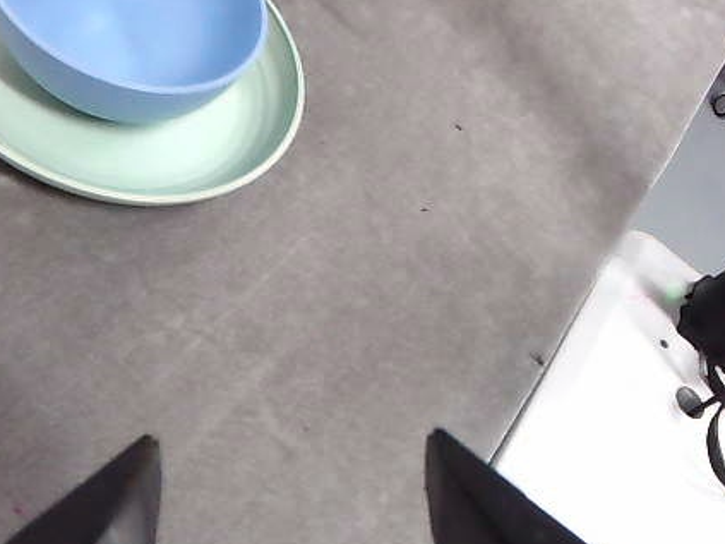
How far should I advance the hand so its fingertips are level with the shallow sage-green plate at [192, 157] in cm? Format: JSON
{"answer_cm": 29.5}
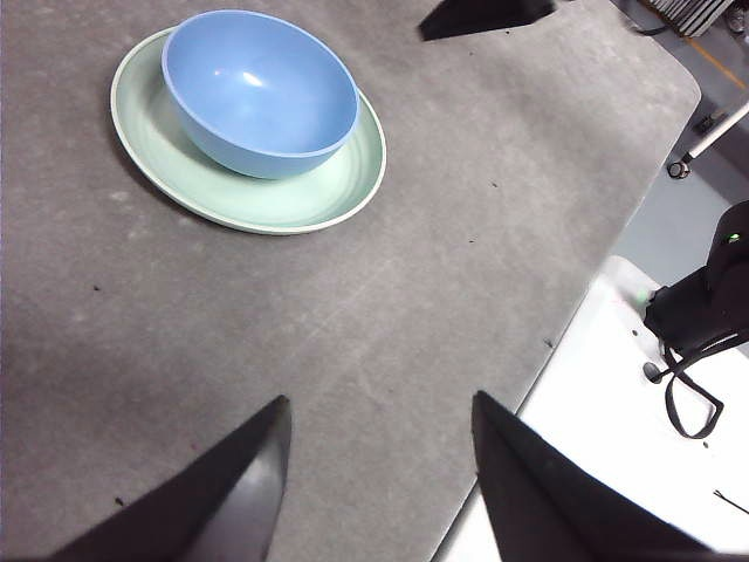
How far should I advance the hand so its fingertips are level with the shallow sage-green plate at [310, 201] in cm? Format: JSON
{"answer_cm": 29.6}
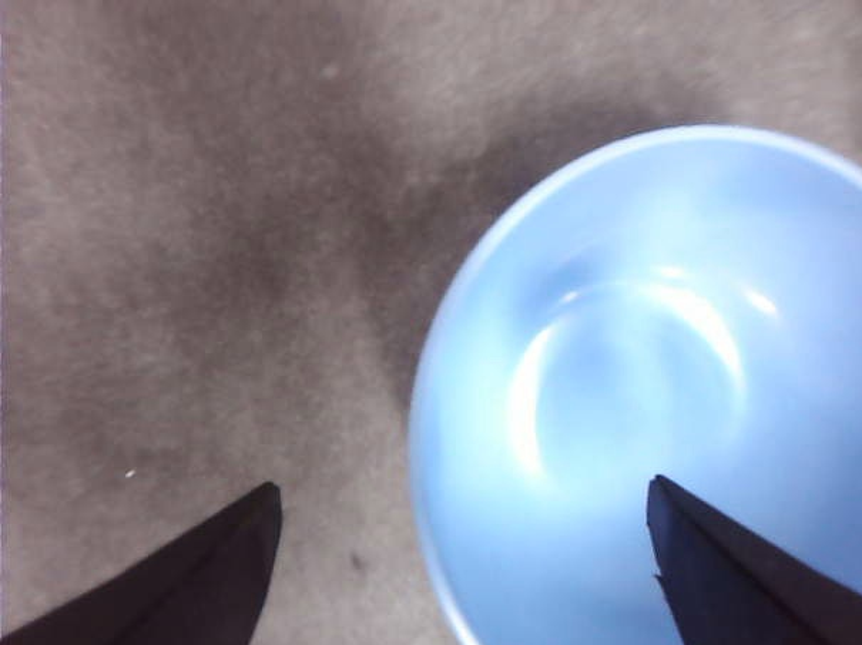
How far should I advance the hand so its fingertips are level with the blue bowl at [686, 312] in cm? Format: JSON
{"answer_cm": 6.7}
